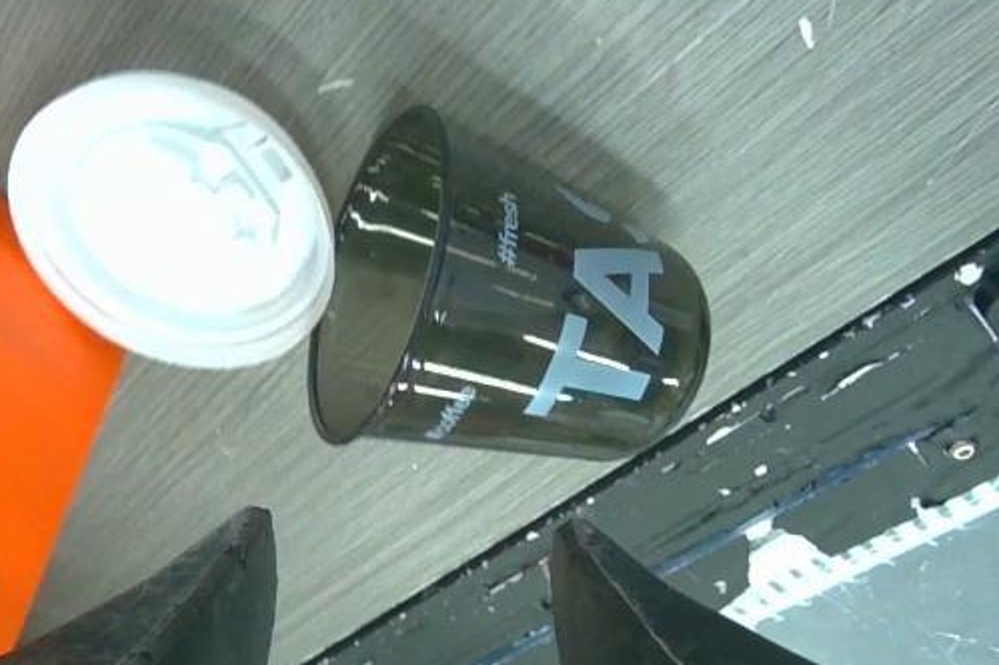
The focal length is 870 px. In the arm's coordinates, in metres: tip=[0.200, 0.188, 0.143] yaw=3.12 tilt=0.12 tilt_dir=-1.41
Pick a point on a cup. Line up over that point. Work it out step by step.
Cup: at (513, 331)
Where the gripper would land: (421, 338)
Error right in the picture: about 0.021 m
Error up in the picture: about -0.005 m
Picture right, in the arm's axes = (cos(yaw), sin(yaw)) = (cos(3.12), sin(3.12)) = (-1.000, 0.022)
Picture up, in the arm's axes = (-sin(yaw), cos(yaw)) = (-0.022, -1.000)
Move = error right * picture right + error up * picture up = 0.021 * (-1.000, 0.022) + (-0.005) * (-0.022, -1.000) = (-0.021, 0.005) m
New position = tip + move = (0.200, 0.188) + (-0.021, 0.005) = (0.179, 0.193) m
Length of the move = sqrt((-0.021)^2 + 0.005^2) = 0.022 m
Already lined up (within 0.02 m)? 0.022 >= 0.02, so no
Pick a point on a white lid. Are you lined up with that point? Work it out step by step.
White lid: at (167, 193)
Where the gripper would land: (421, 338)
Error right in the picture: about -0.077 m
Error up in the picture: about -0.006 m (as if seen from straight overhead; perspective puts the point's pixel above the landing spot)
Picture right, in the arm's axes = (cos(yaw), sin(yaw)) = (cos(3.12), sin(3.12)) = (-1.000, 0.022)
Picture up, in the arm's axes = (-sin(yaw), cos(yaw)) = (-0.022, -1.000)
Move = error right * picture right + error up * picture up = -0.077 * (-1.000, 0.022) + (-0.006) * (-0.022, -1.000) = (0.077, 0.004) m
New position = tip + move = (0.200, 0.188) + (0.077, 0.004) = (0.277, 0.192) m
Length of the move = sqrt(0.077^2 + 0.004^2) = 0.077 m
Lined up (within 0.02 m)? 0.077 >= 0.02, so no
